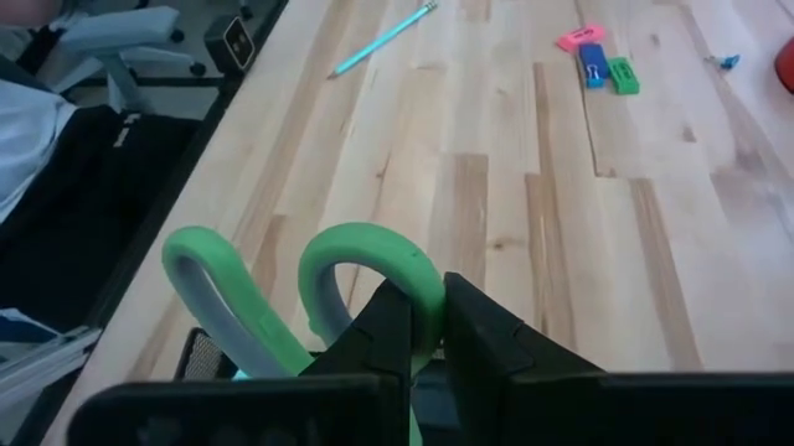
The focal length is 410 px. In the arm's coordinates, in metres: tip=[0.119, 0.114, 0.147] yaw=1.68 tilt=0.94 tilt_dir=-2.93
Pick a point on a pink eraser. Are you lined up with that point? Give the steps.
Pink eraser: pixel (591, 32)
Spot straight below the gripper: (433, 288)
Gap right in the picture ≈ 0.182 m
Gap up in the picture ≈ 0.368 m
Picture right, in the arm's axes = (cos(yaw), sin(yaw)) = (cos(1.68), sin(1.68)) = (-0.109, 0.994)
Picture up, in the arm's axes = (-sin(yaw), cos(yaw)) = (-0.994, -0.109)
Move = gap right · picture right + gap up · picture up = 0.182 · (-0.109, 0.994) + 0.368 · (-0.994, -0.109) = (-0.386, 0.141) m
New position = tip + move = (0.119, 0.114) + (-0.386, 0.141) = (-0.267, 0.255) m
Length of the move = √((-0.386)² + 0.141²) = 0.411 m
Lined up (within 0.02 m)? 0.411 ≥ 0.02, so no
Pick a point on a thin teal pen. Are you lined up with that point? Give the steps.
Thin teal pen: pixel (351, 62)
Spot straight below the gripper: (433, 288)
Gap right in the picture ≈ -0.083 m
Gap up in the picture ≈ 0.352 m
Picture right, in the arm's axes = (cos(yaw), sin(yaw)) = (cos(1.68), sin(1.68)) = (-0.109, 0.994)
Picture up, in the arm's axes = (-sin(yaw), cos(yaw)) = (-0.994, -0.109)
Move = gap right · picture right + gap up · picture up = -0.083 · (-0.109, 0.994) + 0.352 · (-0.994, -0.109) = (-0.341, -0.121) m
New position = tip + move = (0.119, 0.114) + (-0.341, -0.121) = (-0.222, -0.007) m
Length of the move = √((-0.341)² + (-0.121)²) = 0.362 m
Lined up (within 0.02 m)? 0.362 ≥ 0.02, so no
